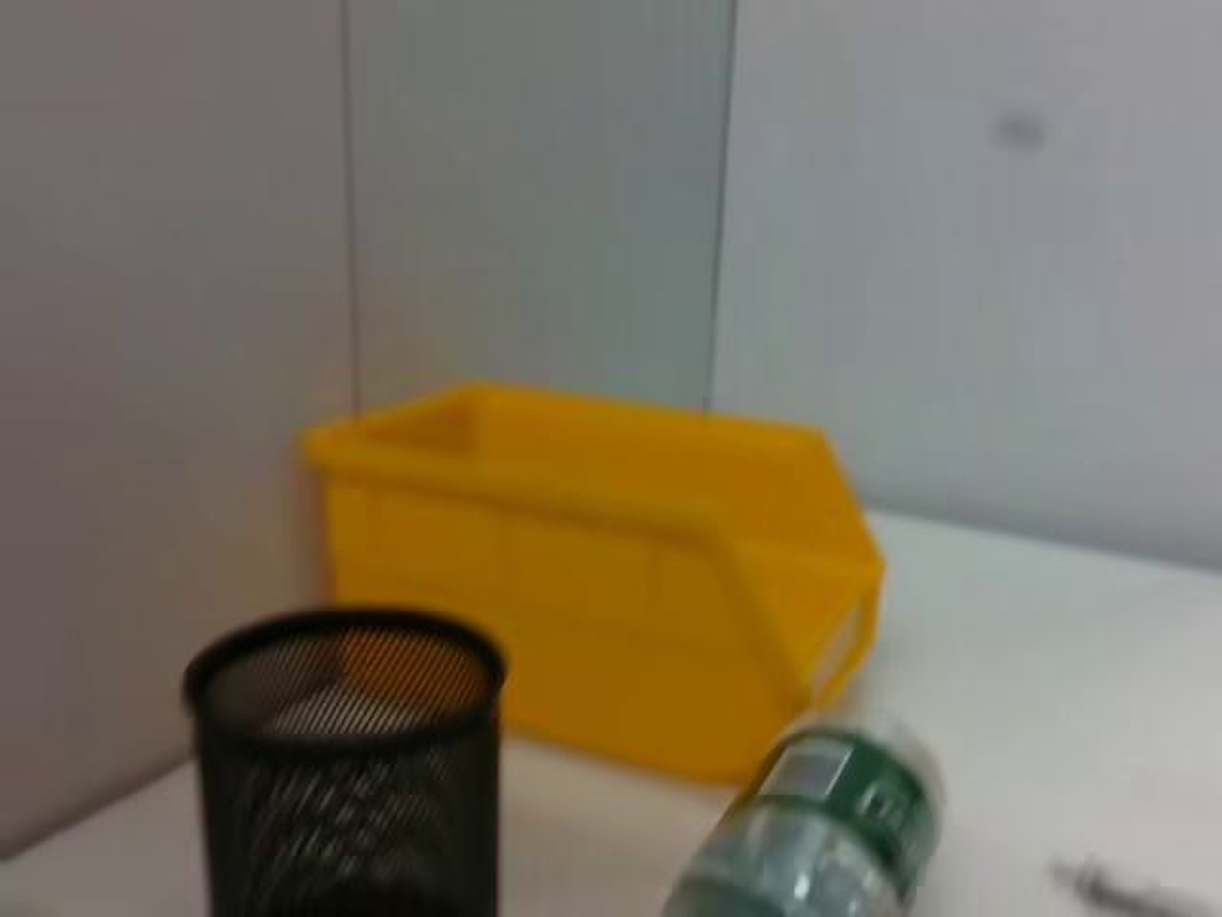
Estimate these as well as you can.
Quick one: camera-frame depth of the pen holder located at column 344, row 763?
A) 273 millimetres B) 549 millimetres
A
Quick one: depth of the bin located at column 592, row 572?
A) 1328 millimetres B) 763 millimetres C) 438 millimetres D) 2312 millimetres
C
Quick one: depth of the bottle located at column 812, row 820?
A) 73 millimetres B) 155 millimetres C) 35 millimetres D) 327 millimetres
D
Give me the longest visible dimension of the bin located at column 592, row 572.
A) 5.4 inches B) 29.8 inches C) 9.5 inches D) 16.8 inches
C
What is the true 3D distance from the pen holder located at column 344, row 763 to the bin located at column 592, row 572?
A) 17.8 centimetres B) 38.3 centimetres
A
